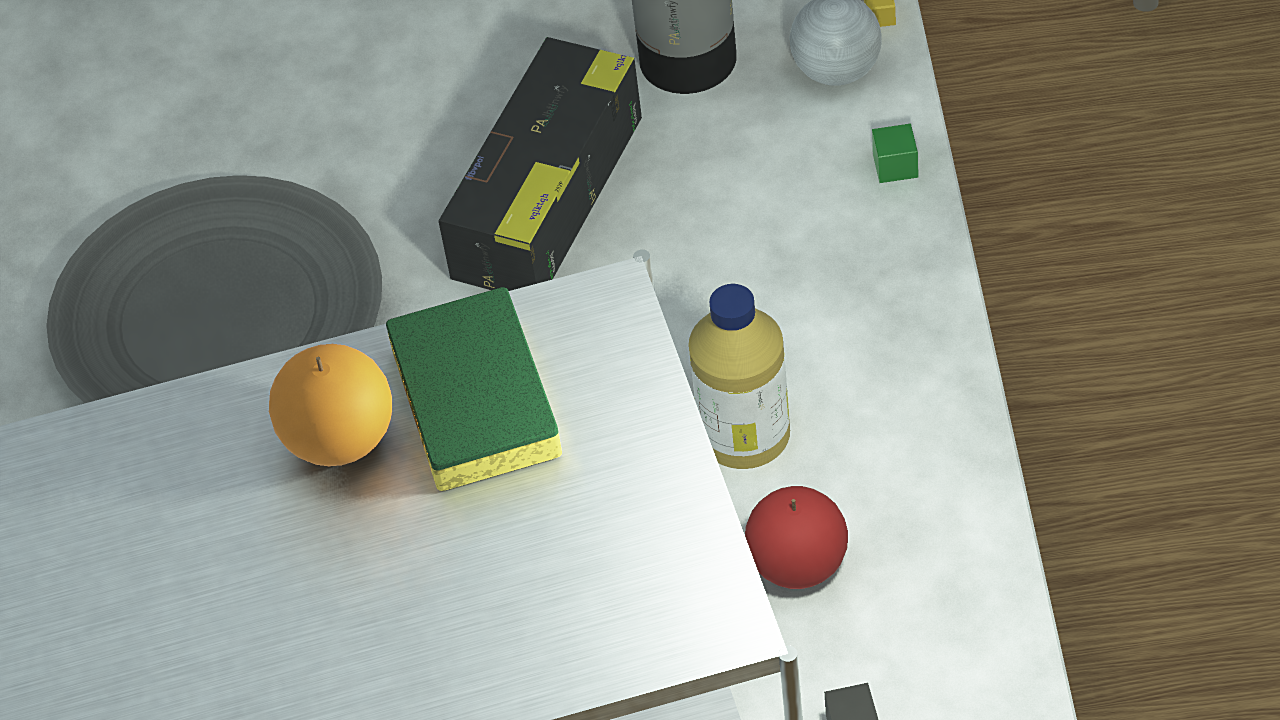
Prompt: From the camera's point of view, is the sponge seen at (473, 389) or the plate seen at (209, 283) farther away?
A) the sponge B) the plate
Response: B

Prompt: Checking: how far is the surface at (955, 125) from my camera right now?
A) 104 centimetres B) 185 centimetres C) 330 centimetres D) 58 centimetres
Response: C

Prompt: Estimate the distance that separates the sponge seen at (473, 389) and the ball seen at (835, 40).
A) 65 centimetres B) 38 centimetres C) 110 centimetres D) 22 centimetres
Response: A

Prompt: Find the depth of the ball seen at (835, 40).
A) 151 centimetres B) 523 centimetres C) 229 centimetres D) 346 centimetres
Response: C

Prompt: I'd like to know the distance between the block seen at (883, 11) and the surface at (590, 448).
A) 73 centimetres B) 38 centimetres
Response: A

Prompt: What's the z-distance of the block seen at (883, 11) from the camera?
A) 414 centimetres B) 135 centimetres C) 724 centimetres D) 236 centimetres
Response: D

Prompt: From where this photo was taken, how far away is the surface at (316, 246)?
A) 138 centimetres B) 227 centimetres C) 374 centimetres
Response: B

